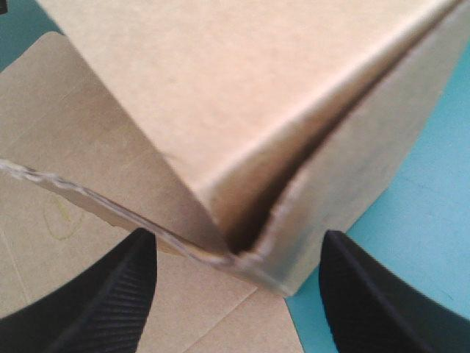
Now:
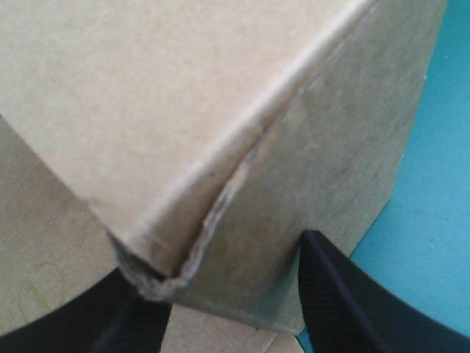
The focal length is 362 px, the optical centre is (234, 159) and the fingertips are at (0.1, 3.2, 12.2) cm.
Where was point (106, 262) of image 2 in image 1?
[124, 192]
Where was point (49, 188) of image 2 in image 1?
[79, 116]
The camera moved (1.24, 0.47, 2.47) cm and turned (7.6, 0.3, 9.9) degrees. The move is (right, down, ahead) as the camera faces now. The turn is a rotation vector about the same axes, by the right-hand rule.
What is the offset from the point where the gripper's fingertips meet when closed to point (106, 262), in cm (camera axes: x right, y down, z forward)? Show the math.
In image 1: (124, 192)
Lens distortion: small
With the camera's turn undone = (124, 192) rotated by (-7.6, -0.3, -9.9) degrees = (131, 260)
Disparity in x = 131 - 106 = 25 px
Pixels from centre = 131 - 234 = -103 px
Depth = (focal length × move right - pixels from centre × move ahead) / disparity = (362 × 1.24 - (-103) × 2.47) / 25 = (448.88 - (-254.41)) / 25 = 703.29 / 25 = 28.1 cm
Right of the camera = (x - centre x) × depth / focal length = (106 - 234) × 28.1 / 362 = -9.9 cm
Down from the camera = (y - centre y) × depth / focal length = (262 - 159) × 28.1 / 362 = 8.0 cm
Offset = (right, down, depth) - fingertips = (-9.9, 8.0, 28.1) - (0.1, 3.2, 12.2) = (-10.0, 4.8, 15.9) cm
Would the fingertips close on that exact spot? no
